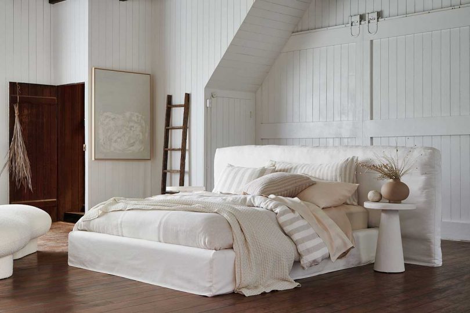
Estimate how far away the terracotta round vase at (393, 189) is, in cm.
455.5
